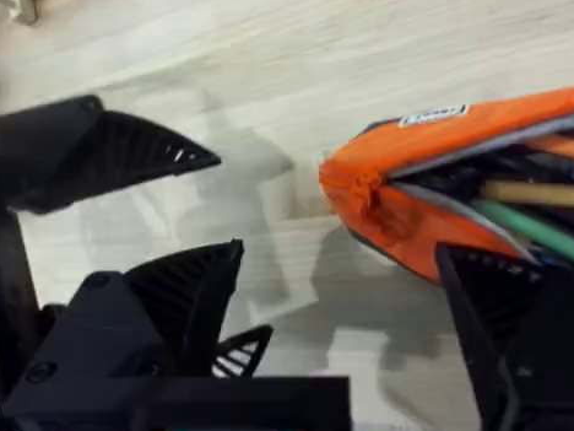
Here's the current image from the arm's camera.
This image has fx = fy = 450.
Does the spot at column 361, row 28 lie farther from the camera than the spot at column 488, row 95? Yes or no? yes
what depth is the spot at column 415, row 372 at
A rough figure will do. approximately 28 centimeters
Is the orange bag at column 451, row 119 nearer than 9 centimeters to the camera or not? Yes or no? no
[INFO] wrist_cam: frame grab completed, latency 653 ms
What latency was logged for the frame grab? The logged latency was 653 ms.
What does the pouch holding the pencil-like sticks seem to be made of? Fabric
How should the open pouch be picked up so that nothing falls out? Keep it level, opening upward
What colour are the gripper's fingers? Black
